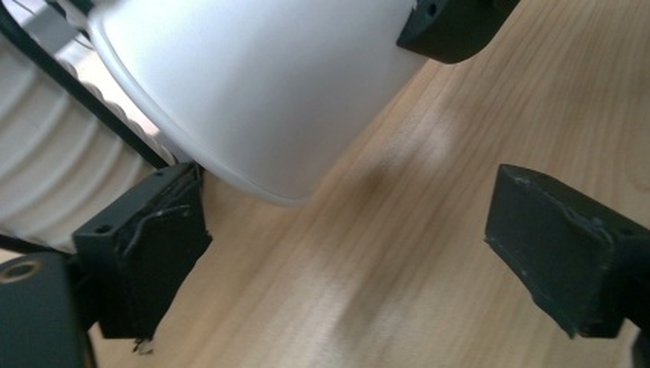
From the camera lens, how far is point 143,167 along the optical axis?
181 millimetres

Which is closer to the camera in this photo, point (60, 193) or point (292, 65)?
point (292, 65)

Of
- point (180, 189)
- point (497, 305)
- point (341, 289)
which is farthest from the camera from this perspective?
point (341, 289)

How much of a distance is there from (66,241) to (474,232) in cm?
19.7

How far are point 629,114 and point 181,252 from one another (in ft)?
0.665

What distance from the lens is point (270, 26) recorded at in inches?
3.41

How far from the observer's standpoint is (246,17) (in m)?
0.086

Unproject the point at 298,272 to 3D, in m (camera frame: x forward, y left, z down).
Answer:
(0.167, 0.013, 0.044)

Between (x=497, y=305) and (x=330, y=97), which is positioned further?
(x=497, y=305)

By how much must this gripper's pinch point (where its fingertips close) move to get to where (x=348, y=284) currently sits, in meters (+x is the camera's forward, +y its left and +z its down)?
(0.049, -0.007, 0.052)

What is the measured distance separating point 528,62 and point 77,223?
25.6 cm

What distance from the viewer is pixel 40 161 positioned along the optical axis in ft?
0.454

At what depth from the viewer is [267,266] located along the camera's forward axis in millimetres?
174

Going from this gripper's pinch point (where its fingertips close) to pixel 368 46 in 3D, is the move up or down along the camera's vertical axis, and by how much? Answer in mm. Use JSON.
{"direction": "up", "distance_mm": 35}

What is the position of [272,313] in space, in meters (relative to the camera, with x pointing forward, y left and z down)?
(0.160, 0.025, 0.062)

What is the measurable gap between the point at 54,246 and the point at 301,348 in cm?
13.3

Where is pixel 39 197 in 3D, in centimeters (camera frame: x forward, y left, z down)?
(14.3, 12.4, 0.6)

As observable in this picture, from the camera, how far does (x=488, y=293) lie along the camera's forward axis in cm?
13.7

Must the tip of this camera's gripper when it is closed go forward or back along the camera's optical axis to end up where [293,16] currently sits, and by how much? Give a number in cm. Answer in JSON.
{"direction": "back", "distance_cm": 2.1}

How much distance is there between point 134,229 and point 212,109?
1.60 inches

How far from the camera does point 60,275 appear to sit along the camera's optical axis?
0.194 ft

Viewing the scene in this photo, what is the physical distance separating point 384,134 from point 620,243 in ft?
0.494

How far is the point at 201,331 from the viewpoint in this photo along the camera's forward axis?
166mm

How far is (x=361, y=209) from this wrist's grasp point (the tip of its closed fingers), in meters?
0.071

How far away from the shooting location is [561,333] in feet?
0.405

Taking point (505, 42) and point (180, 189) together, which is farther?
point (505, 42)

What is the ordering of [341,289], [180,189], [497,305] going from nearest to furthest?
[180,189] → [497,305] → [341,289]
